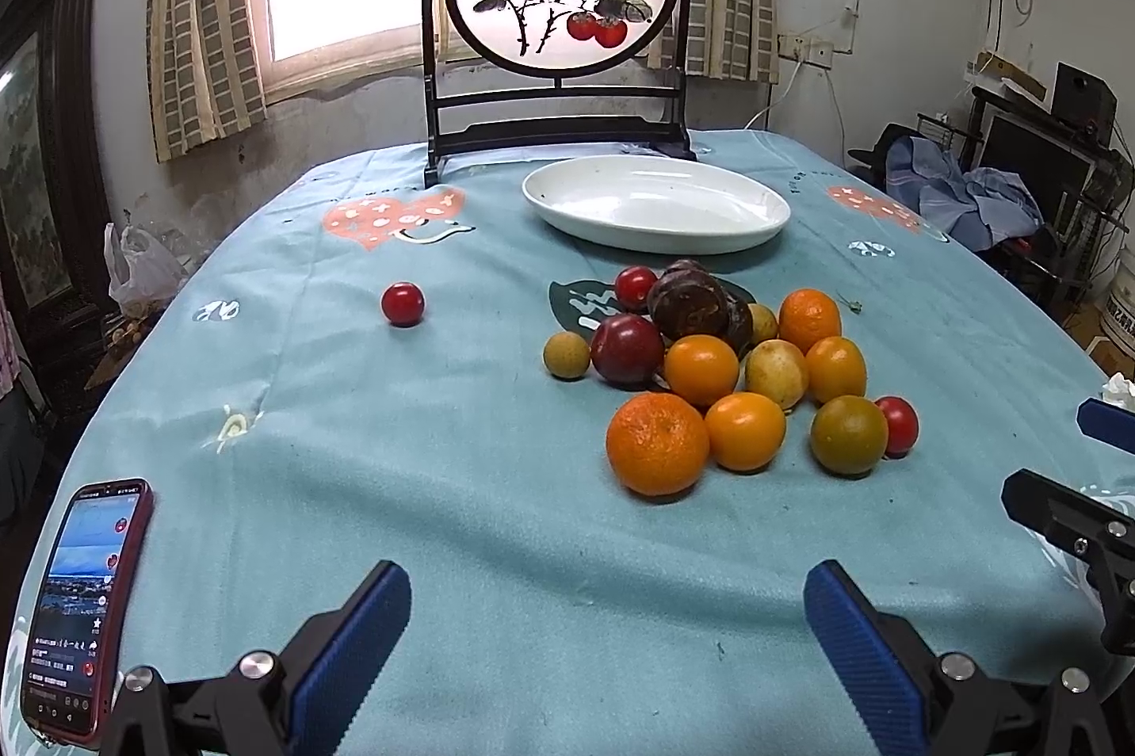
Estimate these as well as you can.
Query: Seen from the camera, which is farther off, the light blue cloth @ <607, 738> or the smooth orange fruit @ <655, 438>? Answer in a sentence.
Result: Comparing the light blue cloth @ <607, 738> with the smooth orange fruit @ <655, 438>, the object at greater depth is the smooth orange fruit.
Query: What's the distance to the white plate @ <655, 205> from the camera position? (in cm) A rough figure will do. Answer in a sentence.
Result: From the viewpoint of this photo, the white plate @ <655, 205> is 46 cm away.
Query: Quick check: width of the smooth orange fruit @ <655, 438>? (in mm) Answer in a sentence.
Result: The estimated width of the smooth orange fruit @ <655, 438> is 43 mm.
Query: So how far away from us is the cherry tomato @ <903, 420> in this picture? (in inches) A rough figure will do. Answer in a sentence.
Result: Relative to the camera, the cherry tomato @ <903, 420> sits at a depth of 9 in.
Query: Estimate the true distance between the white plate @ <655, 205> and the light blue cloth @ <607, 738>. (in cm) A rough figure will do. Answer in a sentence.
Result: The distance of the white plate @ <655, 205> from the light blue cloth @ <607, 738> is about 47 cm.
